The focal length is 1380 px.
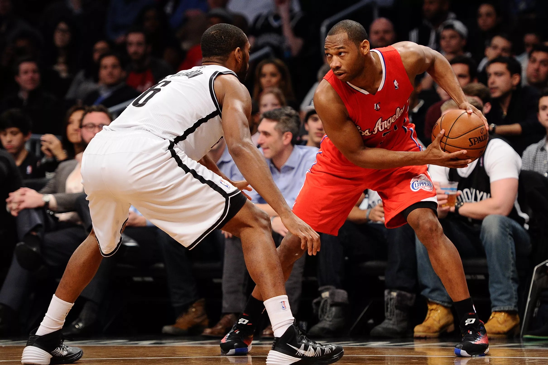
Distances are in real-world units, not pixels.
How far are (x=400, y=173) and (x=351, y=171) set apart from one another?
28cm

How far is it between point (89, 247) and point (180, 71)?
99 centimetres

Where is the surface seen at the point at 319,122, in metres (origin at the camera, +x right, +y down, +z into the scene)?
(0.38, -0.52, 11.78)

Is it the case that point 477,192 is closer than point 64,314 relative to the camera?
No

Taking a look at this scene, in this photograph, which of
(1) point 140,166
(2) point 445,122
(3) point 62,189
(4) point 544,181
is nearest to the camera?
(1) point 140,166

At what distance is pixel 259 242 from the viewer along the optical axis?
20.2 ft

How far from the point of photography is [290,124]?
11102 millimetres

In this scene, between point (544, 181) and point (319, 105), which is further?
point (544, 181)

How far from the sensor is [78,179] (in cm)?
1160

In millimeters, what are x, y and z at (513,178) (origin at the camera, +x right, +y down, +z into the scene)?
(1623, -25, 9352)

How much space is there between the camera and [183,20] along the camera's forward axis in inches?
776

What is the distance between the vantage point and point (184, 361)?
272 inches

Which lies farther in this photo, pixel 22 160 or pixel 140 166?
pixel 22 160

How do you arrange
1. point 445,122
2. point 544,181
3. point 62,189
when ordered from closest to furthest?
point 445,122, point 544,181, point 62,189

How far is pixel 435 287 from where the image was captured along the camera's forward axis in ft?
30.8

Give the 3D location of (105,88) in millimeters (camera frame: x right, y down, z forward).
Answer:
(-1997, -1122, 16422)

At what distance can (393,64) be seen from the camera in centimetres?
752

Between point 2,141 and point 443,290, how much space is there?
5.28 metres

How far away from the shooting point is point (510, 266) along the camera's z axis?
9094 millimetres

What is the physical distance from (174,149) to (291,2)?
1198 centimetres

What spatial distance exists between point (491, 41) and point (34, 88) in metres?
5.75

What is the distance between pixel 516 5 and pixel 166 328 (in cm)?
820

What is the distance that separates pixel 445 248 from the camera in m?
7.34
